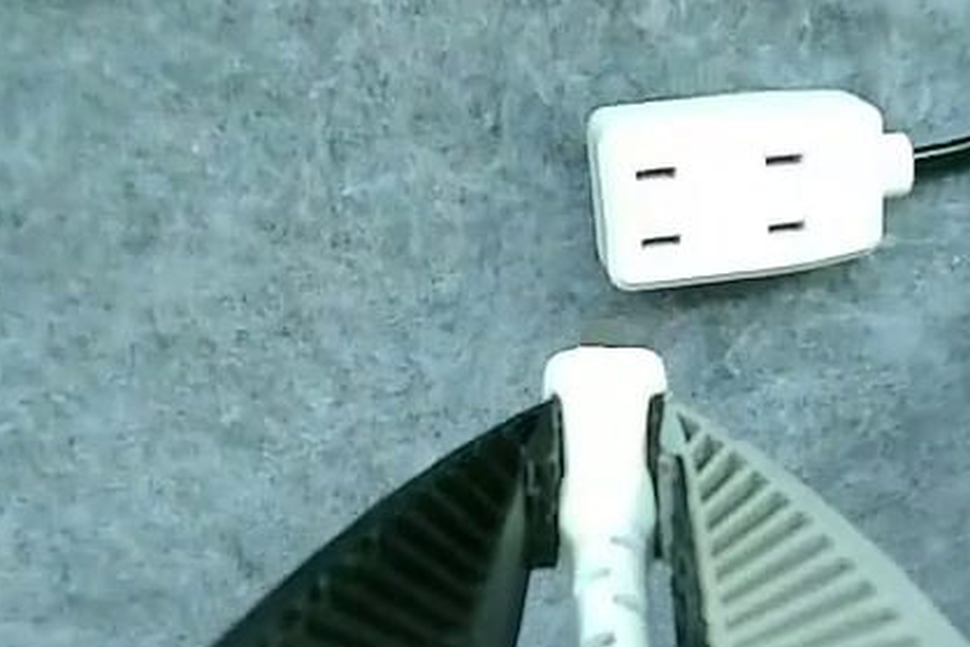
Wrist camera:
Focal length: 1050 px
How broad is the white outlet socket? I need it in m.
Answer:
0.03
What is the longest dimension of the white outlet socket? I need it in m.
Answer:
0.06
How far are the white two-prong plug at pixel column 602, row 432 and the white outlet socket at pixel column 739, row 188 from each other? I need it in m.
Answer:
0.06
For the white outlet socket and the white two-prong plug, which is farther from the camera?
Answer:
white outlet socket
